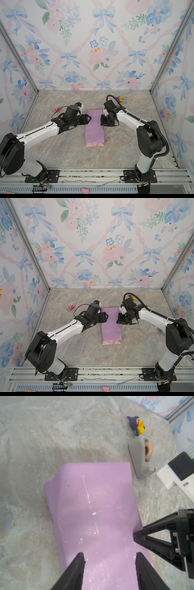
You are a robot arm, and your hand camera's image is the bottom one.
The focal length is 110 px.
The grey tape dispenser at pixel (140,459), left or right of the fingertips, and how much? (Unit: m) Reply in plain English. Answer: Relative to the jaws, the side-to-side position of the grey tape dispenser at pixel (140,459) is 0.095 meters to the right.
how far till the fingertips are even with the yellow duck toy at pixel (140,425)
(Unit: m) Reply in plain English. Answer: In the pointing direction, the distance still to close between the jaws and the yellow duck toy at pixel (140,425) is 0.374 meters.
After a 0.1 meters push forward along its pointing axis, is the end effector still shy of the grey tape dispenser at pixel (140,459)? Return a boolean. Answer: True
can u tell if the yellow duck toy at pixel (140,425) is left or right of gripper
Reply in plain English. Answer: In the photo, the yellow duck toy at pixel (140,425) is found to the right of the gripper.
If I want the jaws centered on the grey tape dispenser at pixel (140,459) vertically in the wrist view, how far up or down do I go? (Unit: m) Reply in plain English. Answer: In the gripper frame, the vertical correction needed to align with the grey tape dispenser at pixel (140,459) is 0.029 meters up.
